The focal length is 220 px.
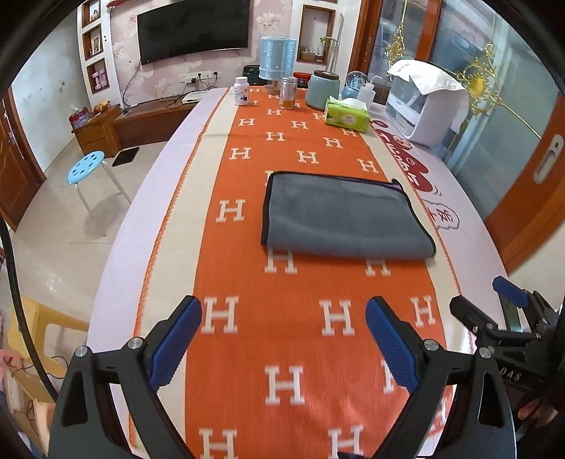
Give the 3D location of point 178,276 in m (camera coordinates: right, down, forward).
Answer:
(-0.143, 0.053, 0.277)

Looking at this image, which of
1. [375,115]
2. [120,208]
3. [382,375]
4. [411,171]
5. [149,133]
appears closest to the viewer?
[382,375]

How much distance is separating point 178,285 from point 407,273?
0.35 meters

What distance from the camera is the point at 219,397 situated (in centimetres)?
19.4

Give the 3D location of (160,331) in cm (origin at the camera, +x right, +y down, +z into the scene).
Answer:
(-5.1, 3.9, 7.5)

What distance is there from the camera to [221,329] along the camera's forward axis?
0.24 meters

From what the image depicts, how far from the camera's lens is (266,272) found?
293mm

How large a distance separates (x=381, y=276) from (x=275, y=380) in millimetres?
211

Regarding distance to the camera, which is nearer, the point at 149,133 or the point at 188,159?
the point at 188,159

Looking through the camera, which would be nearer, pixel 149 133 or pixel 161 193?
pixel 161 193

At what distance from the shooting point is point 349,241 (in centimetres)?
31.2

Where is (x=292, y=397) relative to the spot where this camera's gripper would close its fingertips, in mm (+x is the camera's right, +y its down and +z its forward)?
(13, 146, 70)

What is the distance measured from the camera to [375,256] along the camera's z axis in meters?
0.31

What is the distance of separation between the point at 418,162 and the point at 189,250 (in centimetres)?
64.2

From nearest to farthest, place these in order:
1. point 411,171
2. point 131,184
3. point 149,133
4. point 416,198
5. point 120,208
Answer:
point 416,198 → point 411,171 → point 120,208 → point 131,184 → point 149,133

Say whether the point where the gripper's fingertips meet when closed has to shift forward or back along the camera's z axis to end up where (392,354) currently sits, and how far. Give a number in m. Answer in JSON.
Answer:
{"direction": "back", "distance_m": 0.053}

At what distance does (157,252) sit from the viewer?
0.29 m

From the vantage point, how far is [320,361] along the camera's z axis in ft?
0.75

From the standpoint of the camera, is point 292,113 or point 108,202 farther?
point 108,202

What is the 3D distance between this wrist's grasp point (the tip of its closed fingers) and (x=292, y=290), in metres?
0.15

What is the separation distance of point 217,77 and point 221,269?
7.205ft

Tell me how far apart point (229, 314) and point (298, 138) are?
1.464 ft

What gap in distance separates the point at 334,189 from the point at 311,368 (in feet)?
0.99

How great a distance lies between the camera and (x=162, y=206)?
0.35 metres

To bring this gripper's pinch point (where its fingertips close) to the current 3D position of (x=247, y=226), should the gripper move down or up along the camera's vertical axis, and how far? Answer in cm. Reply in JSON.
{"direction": "up", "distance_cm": 5.5}

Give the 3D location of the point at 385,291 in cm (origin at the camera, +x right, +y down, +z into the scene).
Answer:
(15.4, 7.7, 28.8)

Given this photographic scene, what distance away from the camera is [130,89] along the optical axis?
4.903 feet
